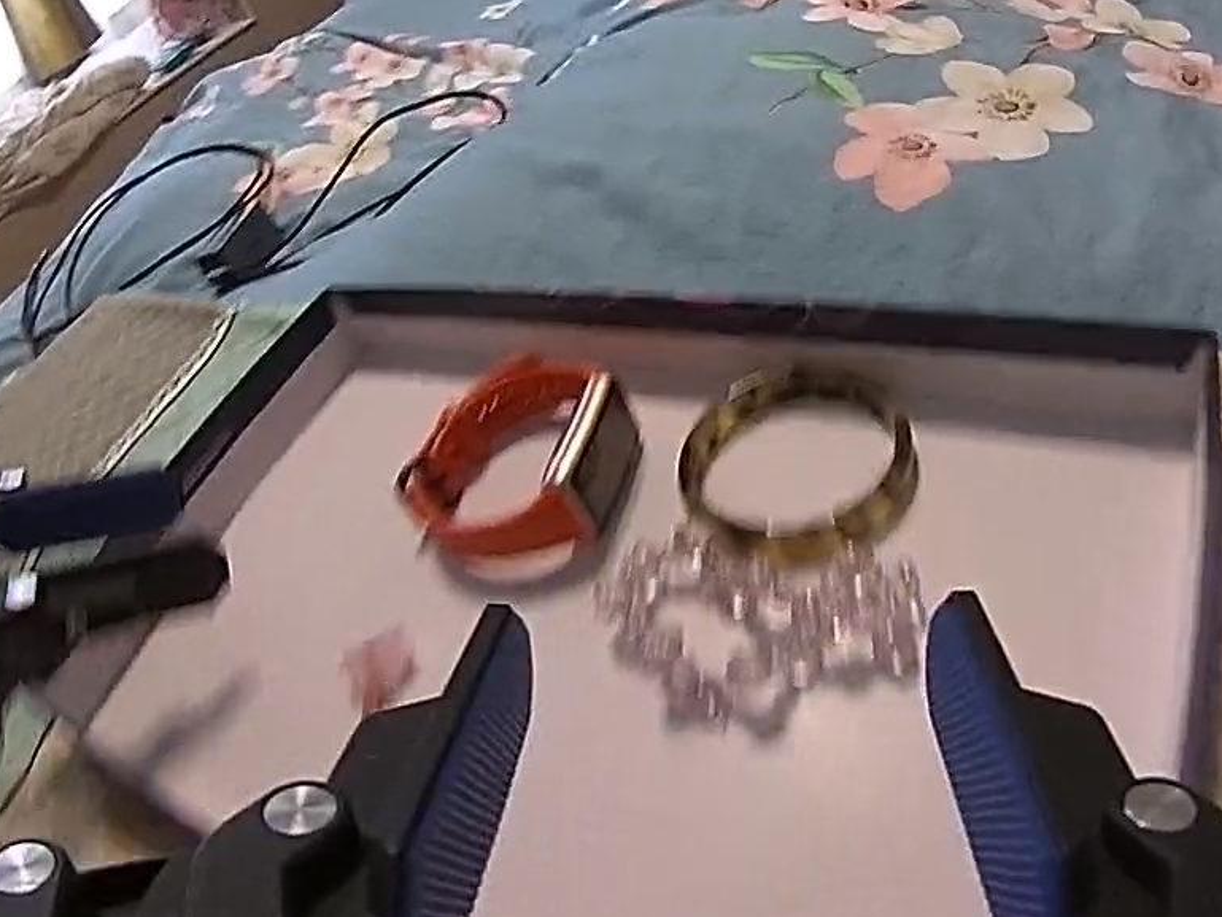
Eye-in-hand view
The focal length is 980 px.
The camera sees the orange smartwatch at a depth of 25.2 cm.
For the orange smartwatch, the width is 6.5 cm.
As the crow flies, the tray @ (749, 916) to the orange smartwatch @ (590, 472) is 12.1 cm.
